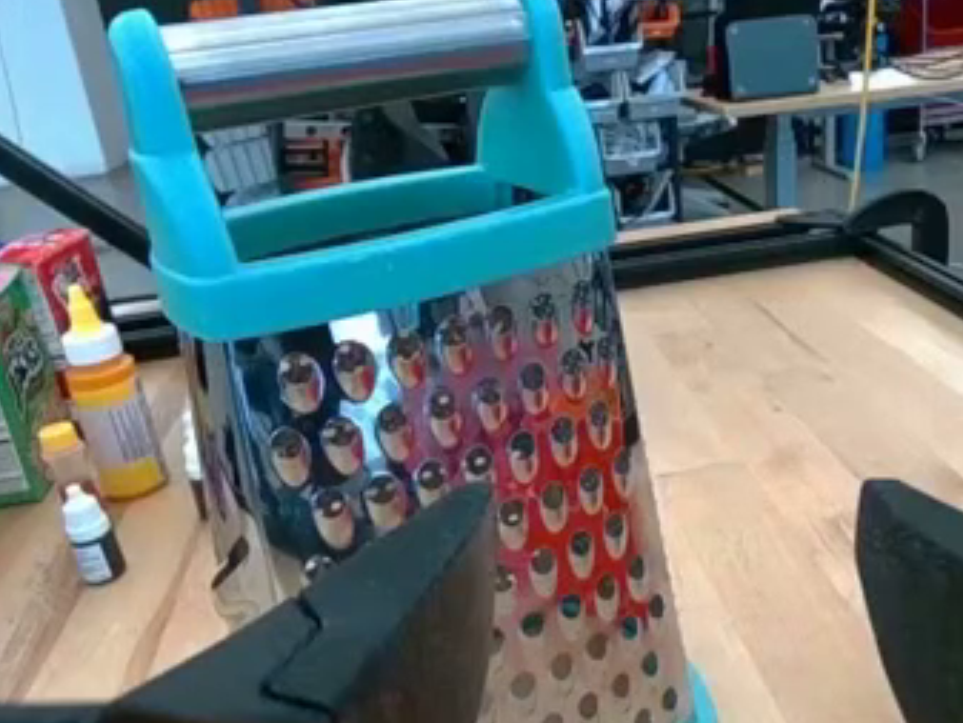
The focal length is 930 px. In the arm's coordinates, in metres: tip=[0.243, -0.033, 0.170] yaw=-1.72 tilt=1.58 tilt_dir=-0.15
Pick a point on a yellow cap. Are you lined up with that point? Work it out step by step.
Yellow cap: at (61, 441)
Where the gripper would land if it went straight down: below the image
Gap right in the image ≈ -0.279 m
Gap up in the image ≈ 0.307 m
Image right, in the arm's axes = (cos(yaw), sin(yaw)) = (cos(-1.72), sin(-1.72)) = (-0.149, -0.989)
Image up, in the arm's axes = (-sin(yaw), cos(yaw)) = (0.989, -0.149)
Move = gap right × image right + gap up × image up = -0.279 × (-0.149, -0.989) + 0.307 × (0.989, -0.149) = (0.345, 0.230) m
New position = tip + move = (0.243, -0.033) + (0.345, 0.230) = (0.588, 0.197) m
Distance to move = √(0.345² + 0.230²) = 0.415 m
Lined up (within 0.02 m)? 0.415 ≥ 0.02, so no
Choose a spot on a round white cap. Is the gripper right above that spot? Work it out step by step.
Round white cap: at (87, 524)
Where the gripper would land if it went straight down: below the image
Gap right in the image ≈ -0.260 m
Gap up in the image ≈ 0.276 m
Image right, in the arm's axes = (cos(yaw), sin(yaw)) = (cos(-1.72), sin(-1.72)) = (-0.149, -0.989)
Image up, in the arm's axes = (-sin(yaw), cos(yaw)) = (0.989, -0.149)
Move = gap right × image right + gap up × image up = -0.260 × (-0.149, -0.989) + 0.276 × (0.989, -0.149) = (0.312, 0.216) m
New position = tip + move = (0.243, -0.033) + (0.312, 0.216) = (0.555, 0.183) m
Distance to move = √(0.312² + 0.216²) = 0.379 m
Lined up (within 0.02 m)? 0.379 ≥ 0.02, so no
